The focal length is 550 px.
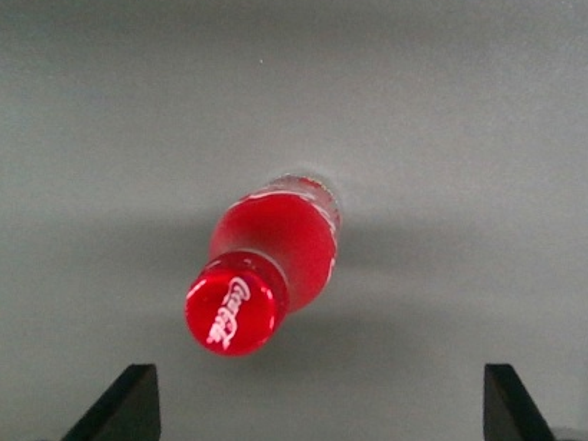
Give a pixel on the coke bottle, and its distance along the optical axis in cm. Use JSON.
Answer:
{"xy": [268, 264], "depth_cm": 17.1}

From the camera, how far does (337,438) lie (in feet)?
1.162

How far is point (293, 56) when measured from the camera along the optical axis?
32.2 cm

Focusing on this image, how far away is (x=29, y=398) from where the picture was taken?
0.370 m

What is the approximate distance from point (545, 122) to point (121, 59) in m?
0.255

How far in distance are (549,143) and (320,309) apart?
0.171 meters

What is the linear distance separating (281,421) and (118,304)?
125 millimetres

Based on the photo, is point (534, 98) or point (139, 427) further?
point (534, 98)

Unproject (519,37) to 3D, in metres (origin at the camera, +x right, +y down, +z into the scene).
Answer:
(0.133, -0.107, 0.307)

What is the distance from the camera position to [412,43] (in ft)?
1.029

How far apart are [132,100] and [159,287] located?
0.114 m

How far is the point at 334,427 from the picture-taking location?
1.159 feet

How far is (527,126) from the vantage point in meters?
0.314

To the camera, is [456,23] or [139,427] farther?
[456,23]

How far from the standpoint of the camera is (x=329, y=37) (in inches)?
12.52

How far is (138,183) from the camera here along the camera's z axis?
34.3cm

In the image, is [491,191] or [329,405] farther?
[329,405]

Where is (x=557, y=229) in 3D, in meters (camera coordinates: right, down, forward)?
(0.159, 0.006, 0.321)
